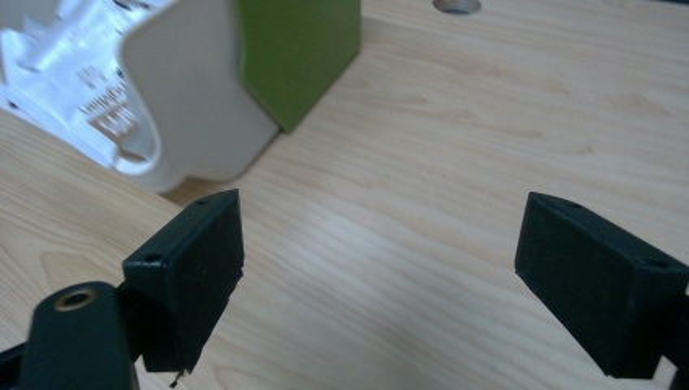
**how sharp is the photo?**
a bit soft and blurry

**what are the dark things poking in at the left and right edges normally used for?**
they're normally used for gripping and picking things up.

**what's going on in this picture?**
two black gripper fingers are over a light wood-look surface, with a pale container holding white packets and a green boxy object near the top left.

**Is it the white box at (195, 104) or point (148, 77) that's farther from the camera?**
the white box at (195, 104)

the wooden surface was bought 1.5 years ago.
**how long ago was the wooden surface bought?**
it was bought 1.5 years ago.

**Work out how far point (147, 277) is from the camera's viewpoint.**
2.5 in

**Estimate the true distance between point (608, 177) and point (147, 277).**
10.2 in

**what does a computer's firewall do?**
it filters network traffic to block unwanted connections.

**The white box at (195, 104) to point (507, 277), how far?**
7.1 in

